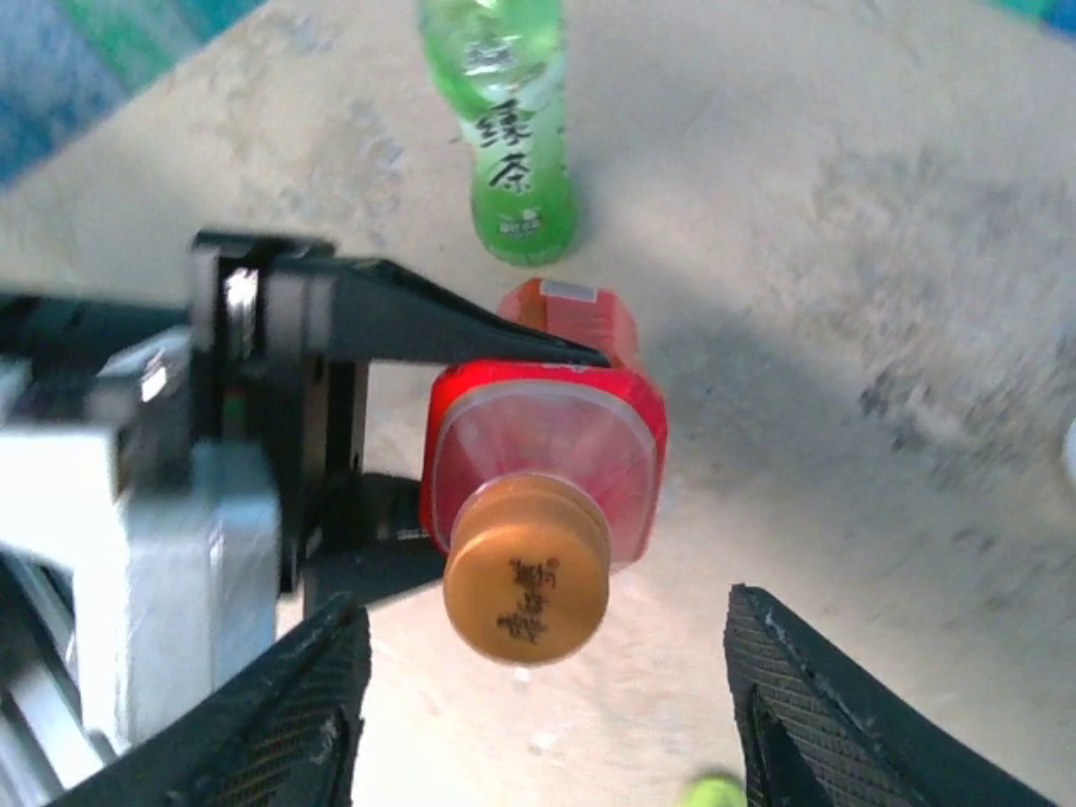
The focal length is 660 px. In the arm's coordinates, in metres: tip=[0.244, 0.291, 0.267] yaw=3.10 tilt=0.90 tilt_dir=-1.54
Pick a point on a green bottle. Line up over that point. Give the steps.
Green bottle: pixel (500, 133)
Going straight down, the gripper lands at: (559, 634)
Error right in the image ≈ -0.036 m
Error up in the image ≈ 0.245 m
Image right, in the arm's axes = (cos(yaw), sin(yaw)) = (cos(3.10), sin(3.10)) = (-0.999, 0.042)
Image up, in the arm's axes = (-sin(yaw), cos(yaw)) = (-0.042, -0.999)
Move = error right × image right + error up × image up = -0.036 × (-0.999, 0.042) + 0.245 × (-0.042, -0.999) = (0.026, -0.246) m
New position = tip + move = (0.244, 0.291) + (0.026, -0.246) = (0.270, 0.045) m
Distance to move = √(0.026² + (-0.246)²) = 0.247 m
Lined up before moving (within 0.02 m)? 0.247 ≥ 0.02, so no
